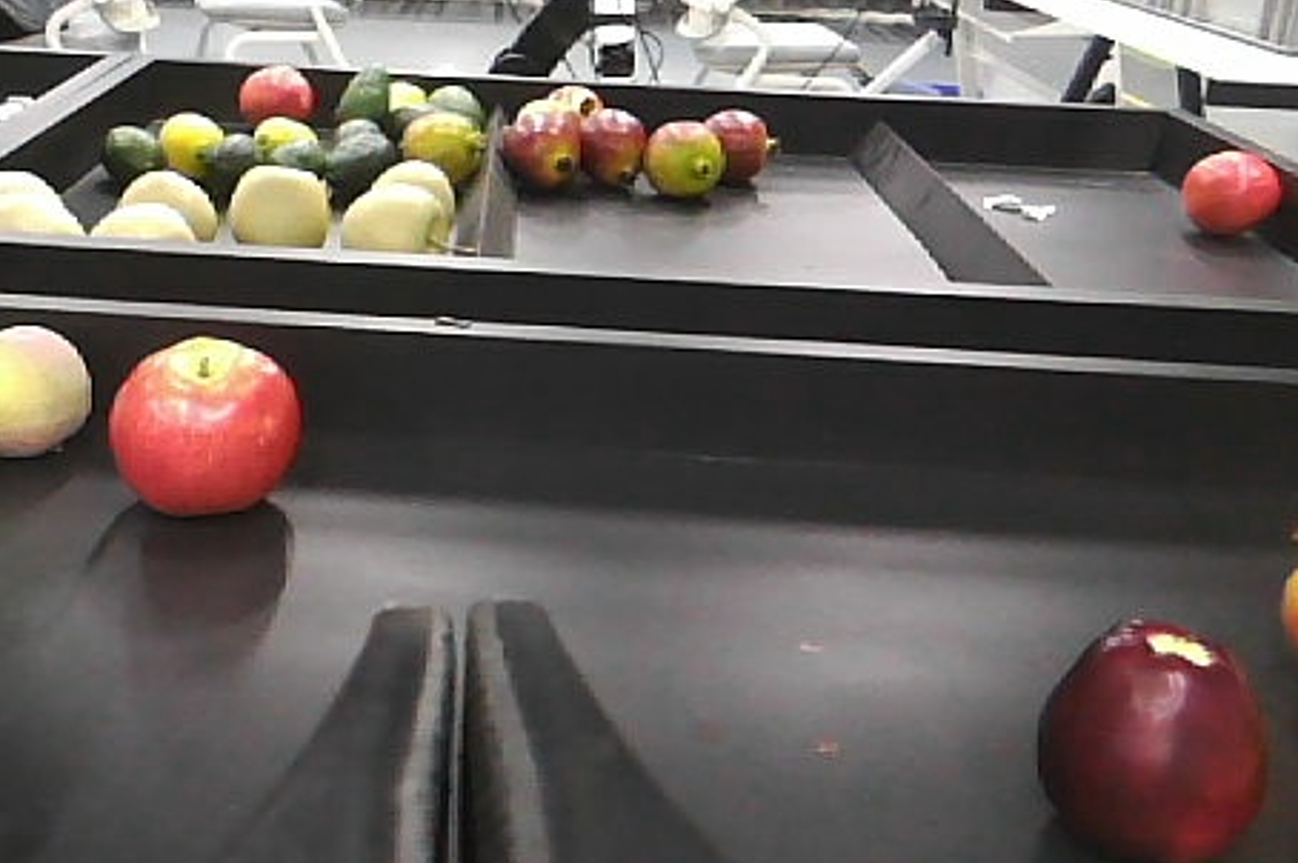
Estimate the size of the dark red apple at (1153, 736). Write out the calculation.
Physical size ≈ 8.4 cm
Edges: (1153, 621), (1153, 861)
Size in pixels = 861 − 621 = 240 px
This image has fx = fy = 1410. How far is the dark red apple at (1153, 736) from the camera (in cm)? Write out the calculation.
Depth = focal length × physical size / size in pixels = 1410 × 8.4 / 240 = 49.4 cm
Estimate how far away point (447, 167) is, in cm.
135.2
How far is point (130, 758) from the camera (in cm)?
56.5
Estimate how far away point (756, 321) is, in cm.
93.8
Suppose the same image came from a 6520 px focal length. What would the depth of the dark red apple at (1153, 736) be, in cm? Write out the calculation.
Depth = focal length × physical size / size in pixels = 6520 × 8.4 / 240 = 228.2 cm
